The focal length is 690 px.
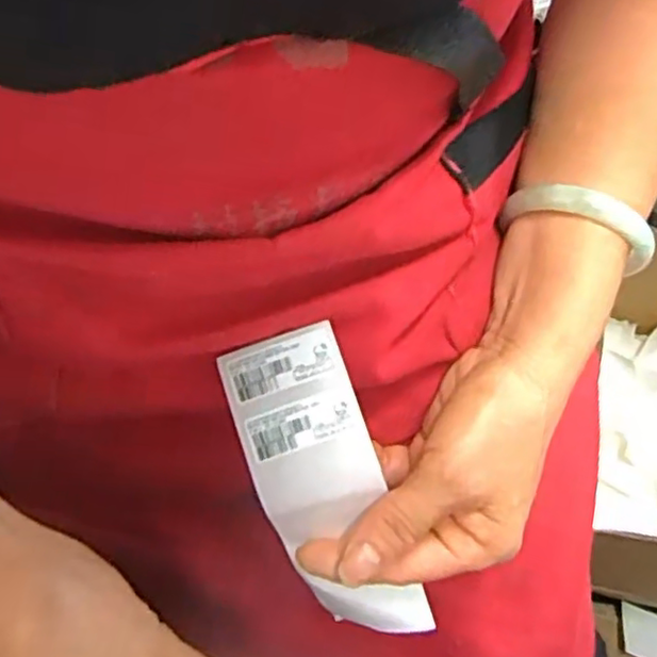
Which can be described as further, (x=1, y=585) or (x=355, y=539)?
(x=355, y=539)

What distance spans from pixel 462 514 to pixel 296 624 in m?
0.19

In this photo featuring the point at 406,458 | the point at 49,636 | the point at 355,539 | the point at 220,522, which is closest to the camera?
the point at 49,636

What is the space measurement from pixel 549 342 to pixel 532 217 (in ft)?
0.20

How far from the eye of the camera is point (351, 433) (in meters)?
0.29

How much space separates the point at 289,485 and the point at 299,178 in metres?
0.13

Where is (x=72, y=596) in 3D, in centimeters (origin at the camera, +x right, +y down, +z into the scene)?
(-8.4, 8.8, 23.6)

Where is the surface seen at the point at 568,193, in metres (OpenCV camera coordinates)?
(0.105, -0.059, 0.300)

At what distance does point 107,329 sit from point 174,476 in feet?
0.43

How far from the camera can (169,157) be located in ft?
0.73

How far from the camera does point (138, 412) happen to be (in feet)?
1.09

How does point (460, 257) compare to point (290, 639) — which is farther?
point (290, 639)

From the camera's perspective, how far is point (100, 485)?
39.8 cm

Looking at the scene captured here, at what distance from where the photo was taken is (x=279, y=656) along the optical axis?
17.25 inches

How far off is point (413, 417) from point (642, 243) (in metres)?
0.13

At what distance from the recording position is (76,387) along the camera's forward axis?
31.7 centimetres

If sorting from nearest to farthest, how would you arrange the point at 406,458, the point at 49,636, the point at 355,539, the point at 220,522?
the point at 49,636
the point at 355,539
the point at 406,458
the point at 220,522

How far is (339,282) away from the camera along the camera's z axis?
0.960 ft

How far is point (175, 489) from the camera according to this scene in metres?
0.39

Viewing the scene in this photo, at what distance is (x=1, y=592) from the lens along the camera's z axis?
8.93 inches

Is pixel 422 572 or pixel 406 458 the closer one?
pixel 422 572

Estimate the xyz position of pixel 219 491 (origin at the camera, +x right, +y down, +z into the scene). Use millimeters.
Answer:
(-59, 88, 382)

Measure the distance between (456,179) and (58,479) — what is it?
27.2cm
